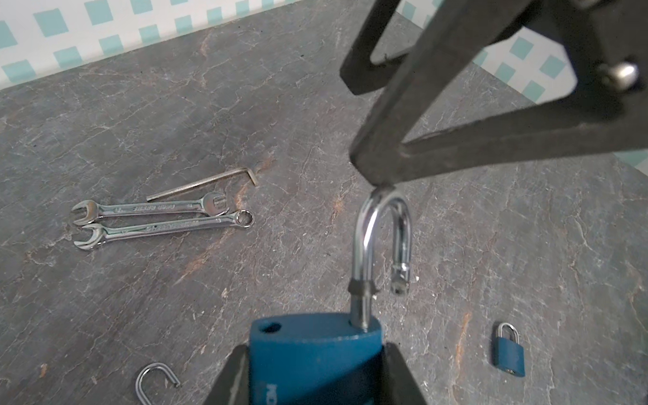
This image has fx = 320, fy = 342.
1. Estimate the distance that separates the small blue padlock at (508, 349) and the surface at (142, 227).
About 36.5 cm.
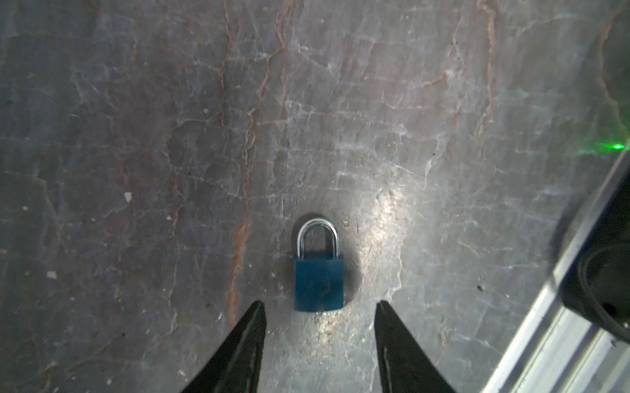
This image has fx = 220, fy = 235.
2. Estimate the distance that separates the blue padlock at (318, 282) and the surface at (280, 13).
About 11.9 cm.
